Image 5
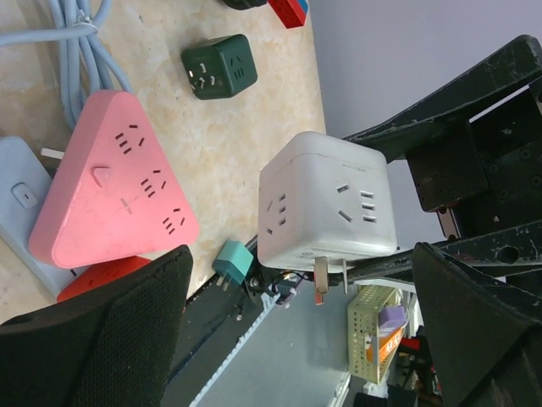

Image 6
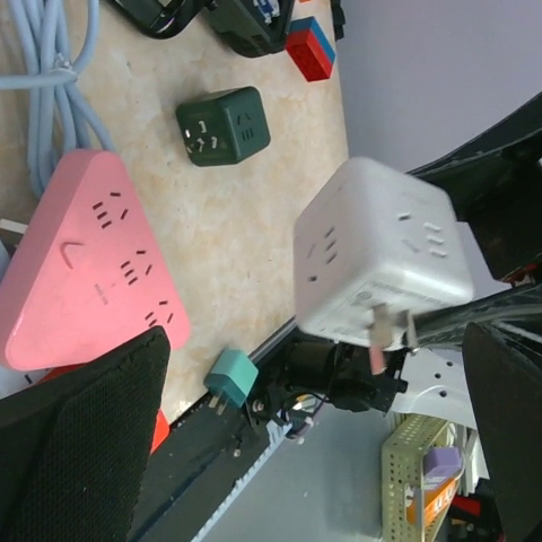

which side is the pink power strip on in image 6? Left
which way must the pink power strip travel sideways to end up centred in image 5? Right
